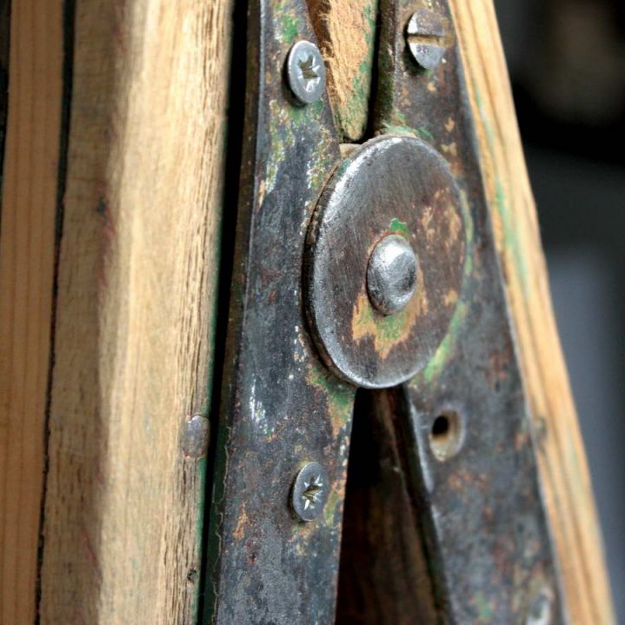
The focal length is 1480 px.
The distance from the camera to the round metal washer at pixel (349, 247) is 18 cm.
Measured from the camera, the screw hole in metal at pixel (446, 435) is 20 cm away.
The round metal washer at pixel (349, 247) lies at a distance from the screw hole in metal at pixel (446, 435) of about 4 cm.
